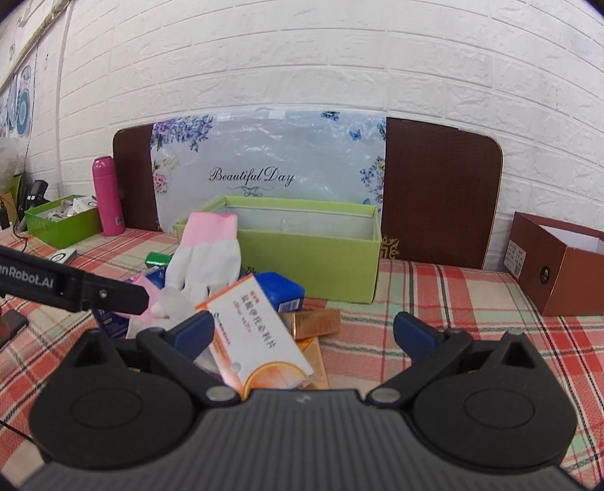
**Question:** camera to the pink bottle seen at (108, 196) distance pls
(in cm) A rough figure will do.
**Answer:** around 55 centimeters

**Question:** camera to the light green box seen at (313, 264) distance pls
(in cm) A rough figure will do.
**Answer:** around 34 centimeters

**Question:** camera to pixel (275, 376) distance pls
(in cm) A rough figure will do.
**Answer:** around 19 centimeters

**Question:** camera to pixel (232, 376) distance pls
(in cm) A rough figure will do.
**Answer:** around 20 centimeters

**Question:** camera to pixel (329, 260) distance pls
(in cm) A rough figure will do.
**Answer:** around 33 centimeters

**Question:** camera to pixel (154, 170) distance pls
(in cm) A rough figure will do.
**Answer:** around 55 centimeters

